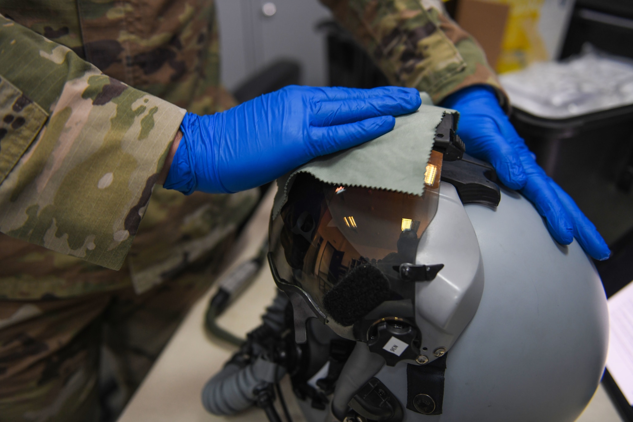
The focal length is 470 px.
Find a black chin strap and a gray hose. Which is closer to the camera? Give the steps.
Black chin strap: at (426, 386), depth ≈ 33.7 cm
Gray hose: at (238, 386), depth ≈ 43.9 cm
Depths: 33.7 < 43.9
Closer to the camera: black chin strap
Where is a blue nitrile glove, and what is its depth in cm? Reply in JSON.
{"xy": [279, 135], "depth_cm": 36.7}
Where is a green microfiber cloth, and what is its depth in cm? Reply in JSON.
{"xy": [378, 157], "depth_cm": 33.8}
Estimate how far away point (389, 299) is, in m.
0.319
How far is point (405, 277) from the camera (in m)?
0.311
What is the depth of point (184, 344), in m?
0.550
